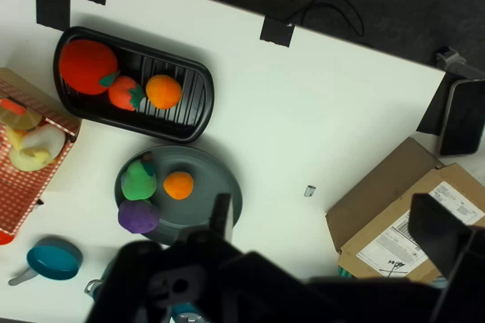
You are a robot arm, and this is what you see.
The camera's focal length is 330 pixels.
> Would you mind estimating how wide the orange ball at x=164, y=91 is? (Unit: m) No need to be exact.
0.06 m
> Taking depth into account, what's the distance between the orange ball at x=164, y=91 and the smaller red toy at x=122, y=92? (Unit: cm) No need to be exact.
7 cm
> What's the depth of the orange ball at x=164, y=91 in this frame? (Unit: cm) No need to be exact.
54 cm
